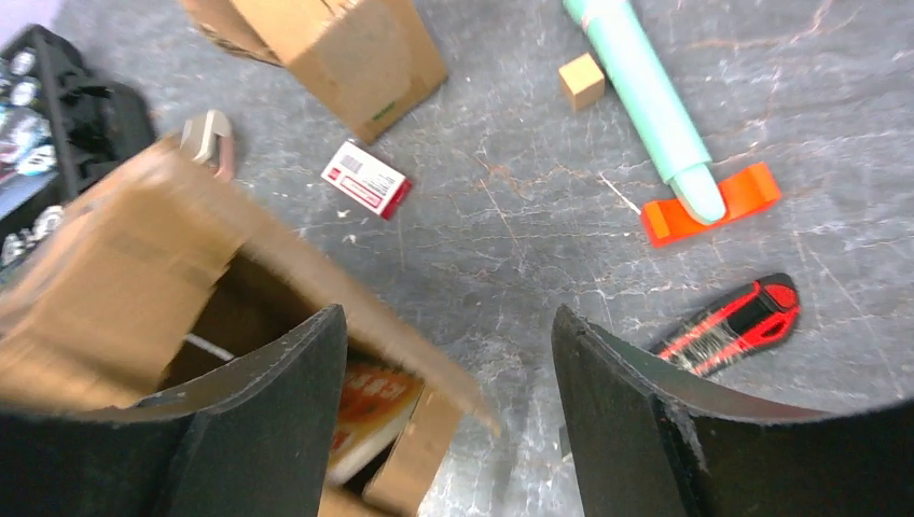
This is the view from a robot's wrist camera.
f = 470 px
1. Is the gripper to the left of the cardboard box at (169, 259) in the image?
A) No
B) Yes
A)
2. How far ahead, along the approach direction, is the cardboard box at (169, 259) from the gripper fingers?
0.5 in.
